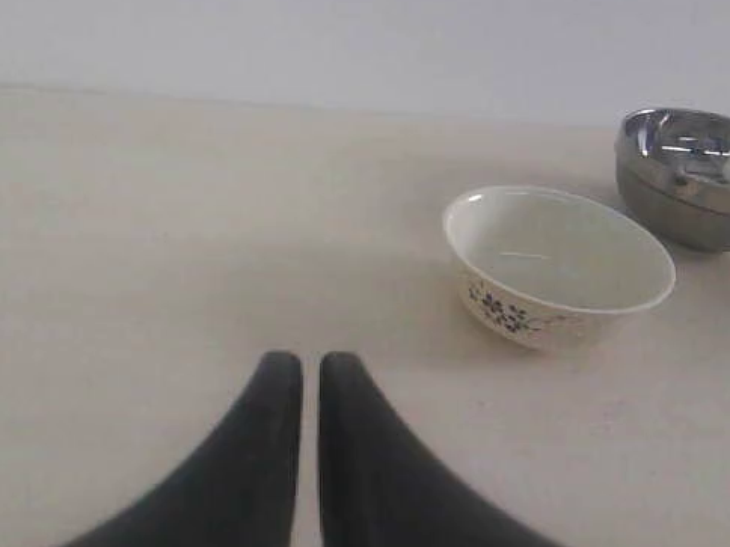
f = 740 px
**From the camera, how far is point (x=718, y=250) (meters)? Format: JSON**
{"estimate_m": 0.537}

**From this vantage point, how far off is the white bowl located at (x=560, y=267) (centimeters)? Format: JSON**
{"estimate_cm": 47.8}

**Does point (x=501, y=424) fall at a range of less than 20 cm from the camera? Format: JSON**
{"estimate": false}

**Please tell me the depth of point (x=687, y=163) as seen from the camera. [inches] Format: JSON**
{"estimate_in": 23.8}

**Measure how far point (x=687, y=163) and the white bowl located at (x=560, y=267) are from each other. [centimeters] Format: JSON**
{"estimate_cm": 20.1}

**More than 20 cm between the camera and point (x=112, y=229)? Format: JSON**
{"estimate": true}

